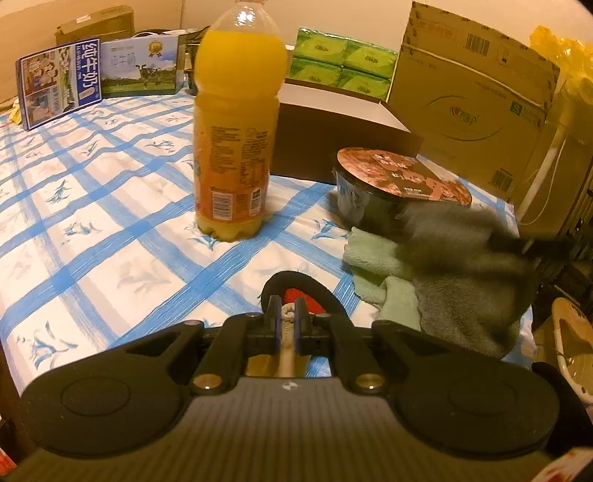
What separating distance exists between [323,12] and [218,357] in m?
1.472

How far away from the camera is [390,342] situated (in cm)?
8.0

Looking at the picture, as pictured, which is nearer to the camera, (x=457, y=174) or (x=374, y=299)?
(x=374, y=299)

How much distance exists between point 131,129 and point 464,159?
789 mm

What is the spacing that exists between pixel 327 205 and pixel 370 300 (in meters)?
0.166

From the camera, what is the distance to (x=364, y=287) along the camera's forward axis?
0.930 ft

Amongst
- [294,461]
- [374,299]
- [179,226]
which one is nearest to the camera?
[294,461]

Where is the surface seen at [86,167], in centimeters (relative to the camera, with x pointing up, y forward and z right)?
(11.4, 37.2, -34.8)

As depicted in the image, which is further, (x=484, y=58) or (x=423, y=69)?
(x=423, y=69)

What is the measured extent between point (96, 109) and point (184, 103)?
272 mm

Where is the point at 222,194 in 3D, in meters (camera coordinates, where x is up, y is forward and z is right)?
(0.041, 0.274, -0.068)

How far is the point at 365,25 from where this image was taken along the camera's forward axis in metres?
0.968

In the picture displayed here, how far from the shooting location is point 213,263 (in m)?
0.280

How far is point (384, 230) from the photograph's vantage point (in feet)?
1.088

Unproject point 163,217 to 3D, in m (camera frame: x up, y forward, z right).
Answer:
(0.021, 0.318, -0.155)

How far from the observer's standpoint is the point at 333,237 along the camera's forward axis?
1.127 feet

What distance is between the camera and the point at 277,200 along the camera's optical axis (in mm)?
385

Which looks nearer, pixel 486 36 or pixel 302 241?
pixel 302 241

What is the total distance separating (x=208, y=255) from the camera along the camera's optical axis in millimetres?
288

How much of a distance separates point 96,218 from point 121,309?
0.148m

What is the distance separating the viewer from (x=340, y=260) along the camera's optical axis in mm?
315

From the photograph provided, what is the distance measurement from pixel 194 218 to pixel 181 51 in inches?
27.34

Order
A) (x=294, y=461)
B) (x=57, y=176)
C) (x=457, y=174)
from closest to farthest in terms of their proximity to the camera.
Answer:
(x=294, y=461) → (x=57, y=176) → (x=457, y=174)
